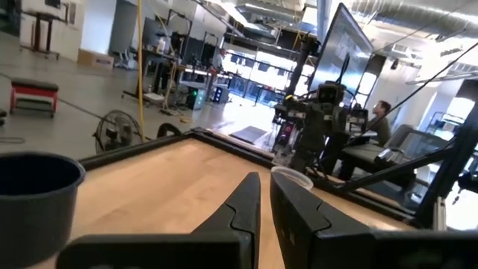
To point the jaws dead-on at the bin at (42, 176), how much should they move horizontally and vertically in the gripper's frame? 0.258 m to the left and 0.093 m down
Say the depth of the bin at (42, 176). approximately 0.298 m
